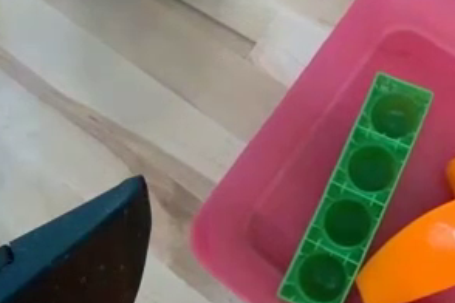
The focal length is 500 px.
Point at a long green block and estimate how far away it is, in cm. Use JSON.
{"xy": [328, 255], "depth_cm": 25.2}
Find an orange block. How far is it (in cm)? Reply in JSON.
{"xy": [438, 252], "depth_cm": 24.5}
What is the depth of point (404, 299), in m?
0.245
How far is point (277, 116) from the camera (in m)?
0.307
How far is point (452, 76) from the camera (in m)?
0.301
